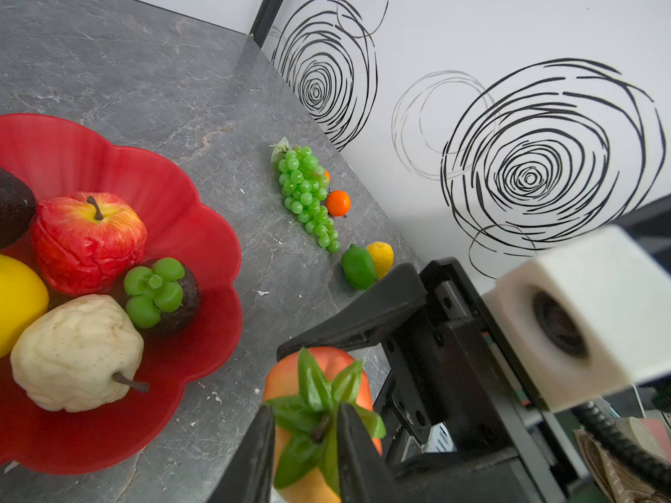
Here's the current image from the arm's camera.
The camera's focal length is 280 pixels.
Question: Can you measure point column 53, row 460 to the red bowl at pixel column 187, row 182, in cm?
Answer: 22.1 centimeters

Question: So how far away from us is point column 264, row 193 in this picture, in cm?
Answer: 42.4 centimeters

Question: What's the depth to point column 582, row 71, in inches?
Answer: 19.8 inches

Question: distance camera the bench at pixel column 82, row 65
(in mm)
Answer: 322 millimeters

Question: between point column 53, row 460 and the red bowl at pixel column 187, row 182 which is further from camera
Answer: the red bowl at pixel column 187, row 182

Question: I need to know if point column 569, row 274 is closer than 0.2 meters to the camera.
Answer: yes

